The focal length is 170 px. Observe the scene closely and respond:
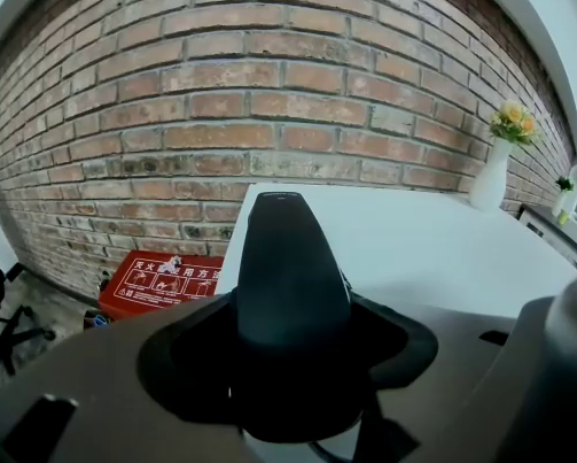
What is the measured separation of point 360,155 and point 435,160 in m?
0.224

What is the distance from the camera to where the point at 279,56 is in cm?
21.1

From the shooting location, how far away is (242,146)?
30.1cm

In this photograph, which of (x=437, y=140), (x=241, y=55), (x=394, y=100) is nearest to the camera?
(x=241, y=55)

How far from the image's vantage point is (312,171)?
34.2 centimetres

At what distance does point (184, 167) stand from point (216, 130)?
10.5cm

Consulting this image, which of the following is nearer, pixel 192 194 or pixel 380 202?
pixel 380 202

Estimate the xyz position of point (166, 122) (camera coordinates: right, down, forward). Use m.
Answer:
(-0.239, -0.206, 0.254)

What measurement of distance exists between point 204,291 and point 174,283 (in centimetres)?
7.9

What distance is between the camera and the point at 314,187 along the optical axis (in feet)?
1.142

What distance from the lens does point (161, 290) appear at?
13.53 inches

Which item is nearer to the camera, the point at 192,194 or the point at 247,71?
the point at 247,71

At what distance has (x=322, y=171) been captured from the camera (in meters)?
0.344

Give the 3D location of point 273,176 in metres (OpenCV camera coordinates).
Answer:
(-0.031, -0.113, 0.342)

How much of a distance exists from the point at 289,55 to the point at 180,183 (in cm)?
33.4

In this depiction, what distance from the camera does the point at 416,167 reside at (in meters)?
0.351

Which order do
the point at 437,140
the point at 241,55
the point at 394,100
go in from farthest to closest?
the point at 437,140 > the point at 394,100 > the point at 241,55

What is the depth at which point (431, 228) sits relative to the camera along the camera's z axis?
0.257 meters

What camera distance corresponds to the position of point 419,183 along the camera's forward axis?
37.6 cm

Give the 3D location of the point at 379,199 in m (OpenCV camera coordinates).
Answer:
(0.187, -0.063, 0.329)

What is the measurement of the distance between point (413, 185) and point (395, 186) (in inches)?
2.33

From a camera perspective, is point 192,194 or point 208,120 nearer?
point 208,120
